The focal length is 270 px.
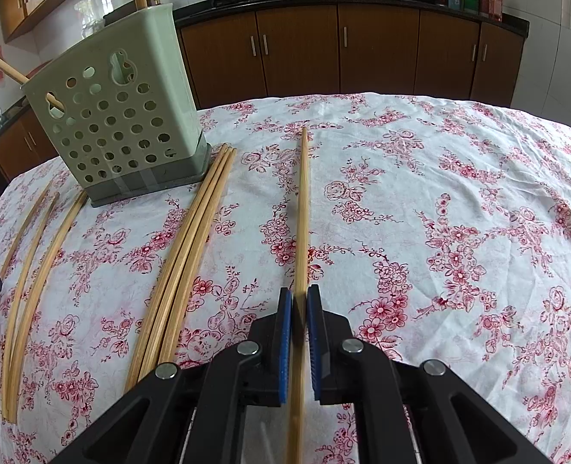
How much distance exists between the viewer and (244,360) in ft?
0.242

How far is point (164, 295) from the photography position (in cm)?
13.9

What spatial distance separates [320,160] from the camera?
0.691 feet

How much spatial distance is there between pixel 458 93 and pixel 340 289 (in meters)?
1.635

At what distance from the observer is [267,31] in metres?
0.999

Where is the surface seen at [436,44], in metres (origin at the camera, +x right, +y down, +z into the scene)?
(0.770, -0.979, 0.958)

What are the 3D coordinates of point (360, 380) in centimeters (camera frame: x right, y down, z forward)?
(2.1, 4.2, 6.4)

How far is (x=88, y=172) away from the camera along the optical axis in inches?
7.38

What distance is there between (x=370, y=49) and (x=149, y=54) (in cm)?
131.7

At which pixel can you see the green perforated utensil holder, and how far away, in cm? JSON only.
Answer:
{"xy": [119, 121], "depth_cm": 15.9}

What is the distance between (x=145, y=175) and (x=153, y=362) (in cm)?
15.2

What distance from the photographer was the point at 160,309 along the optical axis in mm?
133

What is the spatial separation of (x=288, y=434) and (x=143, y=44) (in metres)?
0.226

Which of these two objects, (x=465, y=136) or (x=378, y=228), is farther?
(x=465, y=136)

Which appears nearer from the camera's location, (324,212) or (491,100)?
(324,212)

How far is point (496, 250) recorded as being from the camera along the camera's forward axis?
0.133 meters

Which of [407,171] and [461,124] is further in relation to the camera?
[461,124]

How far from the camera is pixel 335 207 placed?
0.573 feet
